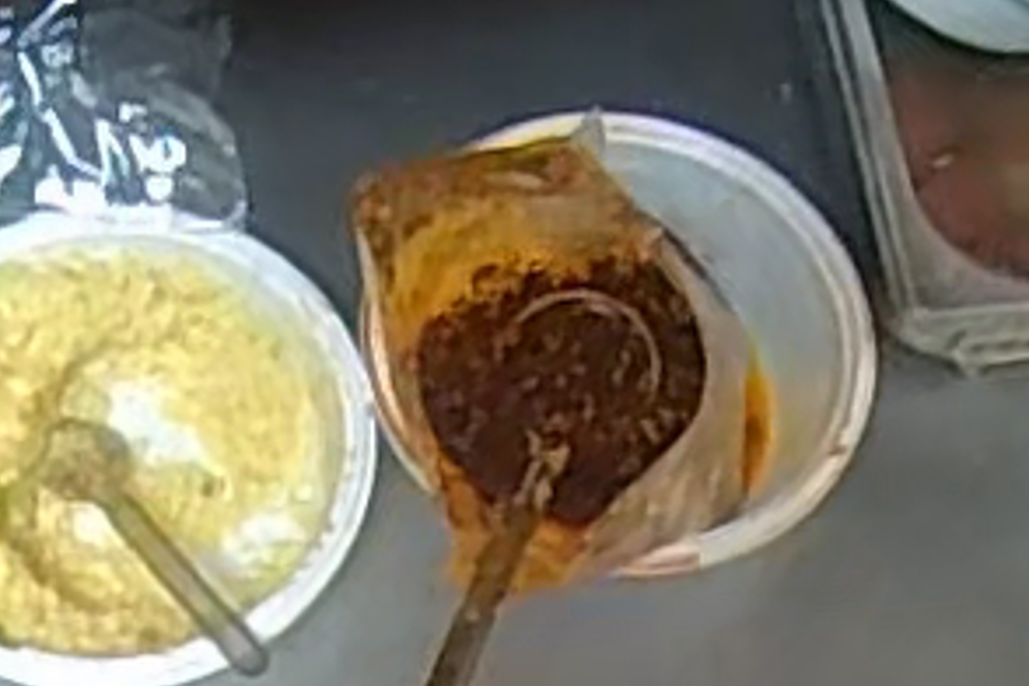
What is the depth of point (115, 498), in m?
0.652
